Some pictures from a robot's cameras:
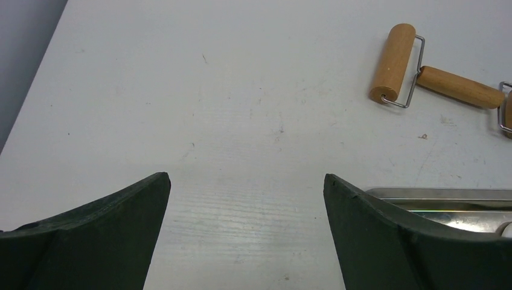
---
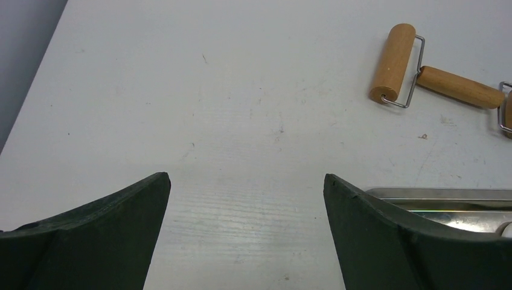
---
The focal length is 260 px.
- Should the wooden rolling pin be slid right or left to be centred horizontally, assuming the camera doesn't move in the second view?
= left
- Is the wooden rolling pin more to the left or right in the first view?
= right
